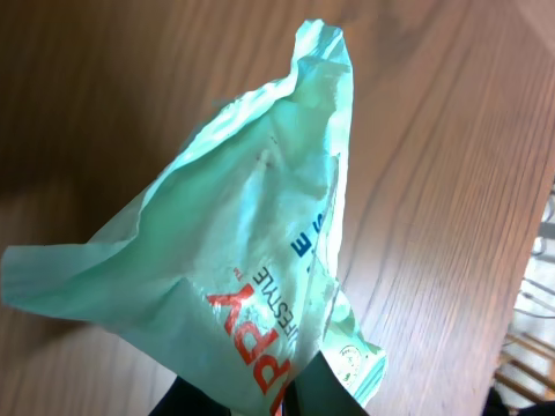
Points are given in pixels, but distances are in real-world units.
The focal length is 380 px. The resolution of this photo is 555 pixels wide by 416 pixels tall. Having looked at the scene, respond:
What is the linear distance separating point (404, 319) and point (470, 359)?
0.104m

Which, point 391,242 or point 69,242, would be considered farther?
point 391,242

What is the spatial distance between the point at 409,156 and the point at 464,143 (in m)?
0.059

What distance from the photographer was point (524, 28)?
296mm

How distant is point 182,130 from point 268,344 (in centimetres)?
11.0

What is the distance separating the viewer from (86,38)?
12.8 centimetres

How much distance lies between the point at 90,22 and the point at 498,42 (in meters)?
0.274

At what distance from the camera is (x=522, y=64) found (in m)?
0.301

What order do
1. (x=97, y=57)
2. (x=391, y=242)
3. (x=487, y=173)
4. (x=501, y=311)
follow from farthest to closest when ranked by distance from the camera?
(x=501, y=311)
(x=487, y=173)
(x=391, y=242)
(x=97, y=57)

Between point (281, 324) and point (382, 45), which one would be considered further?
point (382, 45)

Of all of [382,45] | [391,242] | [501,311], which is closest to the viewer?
[382,45]

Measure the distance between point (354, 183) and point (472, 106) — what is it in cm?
12.1

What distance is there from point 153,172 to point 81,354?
0.253 ft

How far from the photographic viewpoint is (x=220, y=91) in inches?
6.32

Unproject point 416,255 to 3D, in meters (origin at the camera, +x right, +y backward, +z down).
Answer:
(0.091, -0.256, 0.032)

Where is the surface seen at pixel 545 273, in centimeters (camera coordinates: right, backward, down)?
(134.8, -201.0, 33.1)

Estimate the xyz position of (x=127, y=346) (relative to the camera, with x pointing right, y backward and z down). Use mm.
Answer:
(-63, -151, 58)

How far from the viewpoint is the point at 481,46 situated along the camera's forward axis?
0.267 meters

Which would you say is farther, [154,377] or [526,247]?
[526,247]

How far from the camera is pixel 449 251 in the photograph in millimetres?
277

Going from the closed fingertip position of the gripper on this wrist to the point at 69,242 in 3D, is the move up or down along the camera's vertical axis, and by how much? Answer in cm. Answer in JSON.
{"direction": "up", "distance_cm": 2.2}

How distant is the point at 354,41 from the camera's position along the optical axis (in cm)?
20.1

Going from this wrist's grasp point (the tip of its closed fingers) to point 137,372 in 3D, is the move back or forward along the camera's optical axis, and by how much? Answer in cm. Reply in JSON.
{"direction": "forward", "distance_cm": 6.0}

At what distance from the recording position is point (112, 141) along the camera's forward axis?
0.452ft

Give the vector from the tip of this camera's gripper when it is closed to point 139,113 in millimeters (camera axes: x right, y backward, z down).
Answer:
(-46, -47, -71)

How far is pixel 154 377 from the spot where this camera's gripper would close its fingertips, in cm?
8.9

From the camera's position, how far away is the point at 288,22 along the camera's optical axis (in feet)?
0.578
